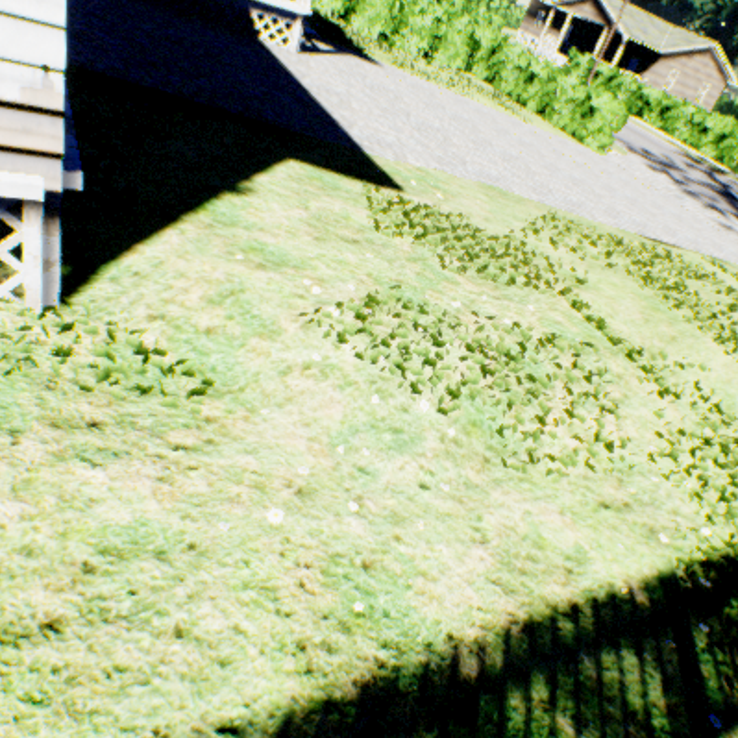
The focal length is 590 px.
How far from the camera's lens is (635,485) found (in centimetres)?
496

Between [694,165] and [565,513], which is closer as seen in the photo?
[565,513]

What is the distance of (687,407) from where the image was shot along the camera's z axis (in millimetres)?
6276

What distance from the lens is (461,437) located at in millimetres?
4538

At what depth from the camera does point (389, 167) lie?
872cm

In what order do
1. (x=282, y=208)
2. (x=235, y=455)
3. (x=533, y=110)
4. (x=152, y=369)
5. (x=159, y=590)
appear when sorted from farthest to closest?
(x=533, y=110)
(x=282, y=208)
(x=152, y=369)
(x=235, y=455)
(x=159, y=590)

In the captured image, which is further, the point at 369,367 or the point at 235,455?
the point at 369,367

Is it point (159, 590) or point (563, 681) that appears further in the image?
point (563, 681)

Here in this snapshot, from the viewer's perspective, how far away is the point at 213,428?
12.9ft

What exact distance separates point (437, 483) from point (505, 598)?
3.05 ft

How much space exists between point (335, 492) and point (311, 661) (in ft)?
3.70

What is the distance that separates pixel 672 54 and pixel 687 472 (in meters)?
56.8

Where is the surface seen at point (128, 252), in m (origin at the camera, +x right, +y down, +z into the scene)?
(-1.86, -0.93, 4.85)

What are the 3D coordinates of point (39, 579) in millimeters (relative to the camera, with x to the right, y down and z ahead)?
(-1448, 934, 2841)

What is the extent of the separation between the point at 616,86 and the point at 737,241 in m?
29.5

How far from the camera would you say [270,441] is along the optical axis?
13.2ft

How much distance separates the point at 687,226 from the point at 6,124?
59.4ft

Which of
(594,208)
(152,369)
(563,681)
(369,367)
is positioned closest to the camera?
(563,681)

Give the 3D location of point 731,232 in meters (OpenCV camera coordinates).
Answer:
(13.06, -4.94, 19.89)

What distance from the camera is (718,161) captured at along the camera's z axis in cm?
3516

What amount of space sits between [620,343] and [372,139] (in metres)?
5.88

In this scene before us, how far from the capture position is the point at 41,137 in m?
3.58

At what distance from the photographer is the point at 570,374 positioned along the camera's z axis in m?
5.38
